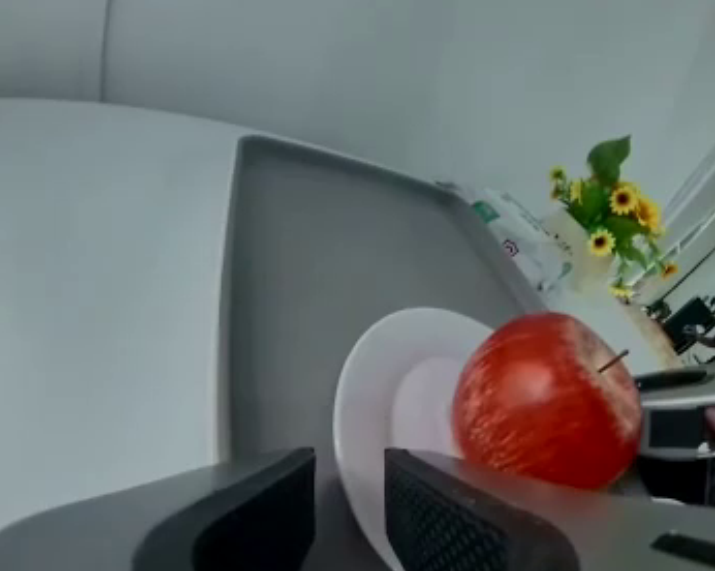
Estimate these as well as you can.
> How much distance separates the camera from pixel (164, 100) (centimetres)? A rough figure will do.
37 cm
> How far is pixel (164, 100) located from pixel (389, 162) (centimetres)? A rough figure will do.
39 cm
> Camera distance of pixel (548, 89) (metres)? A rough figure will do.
0.53 m
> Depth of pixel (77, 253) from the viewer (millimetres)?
147 mm
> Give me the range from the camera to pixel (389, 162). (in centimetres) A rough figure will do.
57 cm
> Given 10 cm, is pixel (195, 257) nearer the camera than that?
no
